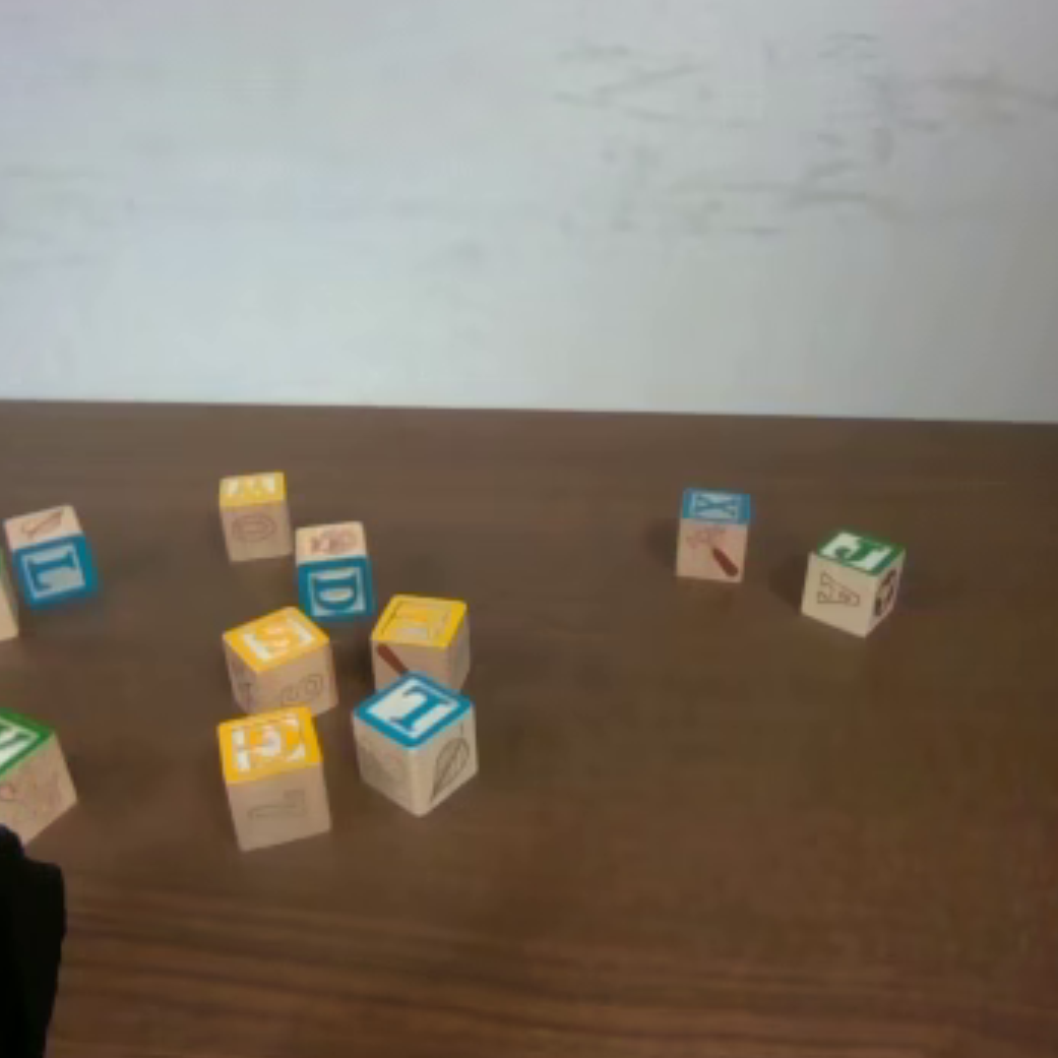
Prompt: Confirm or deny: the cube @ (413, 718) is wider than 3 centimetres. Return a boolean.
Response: true

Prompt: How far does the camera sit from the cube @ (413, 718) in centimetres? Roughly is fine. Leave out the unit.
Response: 33

